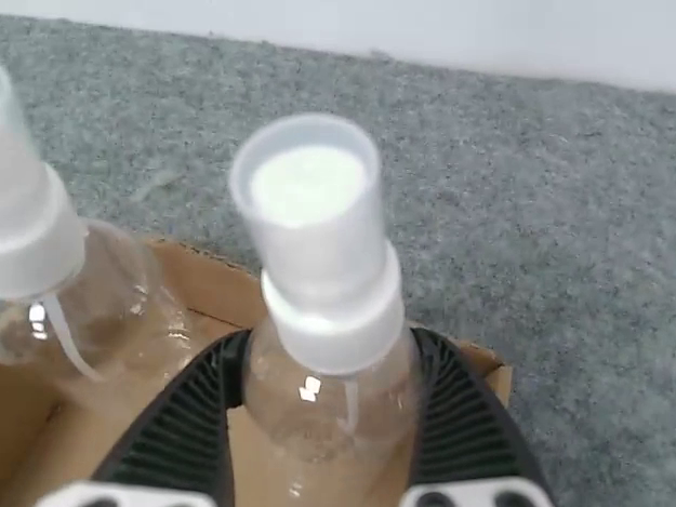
the depth at the box @ x=35, y=461? I need it in inches.
=> about 9.0 inches
The point at x=418, y=70 is less than 40 inches from camera, true?
=> yes
Need depth of the point at x=442, y=466 from the camera. I need it in inches.
=> about 3.3 inches
Check whether the distance from the camera to the point at x=132, y=188 exceeds 6 inches.
=> yes
closer one? the point at x=637, y=107 / the point at x=650, y=456
=> the point at x=650, y=456
How far does the box @ x=35, y=461 sit from the point at x=224, y=386? I need it in inches.
=> about 7.0 inches
How far is the point at x=224, y=386 from where the picture was taken? I need it in inches.
=> about 4.4 inches
